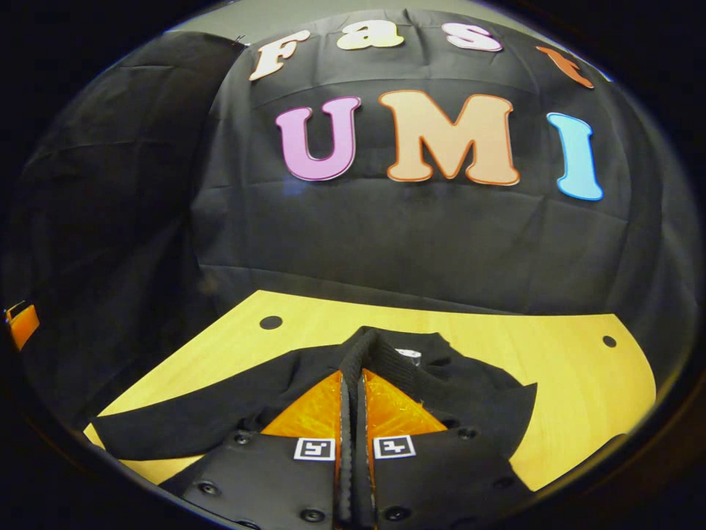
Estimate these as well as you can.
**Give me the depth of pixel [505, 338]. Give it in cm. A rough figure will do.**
About 41 centimeters from the camera.

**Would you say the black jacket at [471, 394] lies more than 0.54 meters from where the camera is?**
no

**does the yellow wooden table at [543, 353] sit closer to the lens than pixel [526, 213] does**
yes

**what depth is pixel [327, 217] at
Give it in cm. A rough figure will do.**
71 centimeters or so.

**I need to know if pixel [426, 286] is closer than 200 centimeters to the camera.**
yes

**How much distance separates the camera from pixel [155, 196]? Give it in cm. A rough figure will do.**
Depth: 59 centimeters.

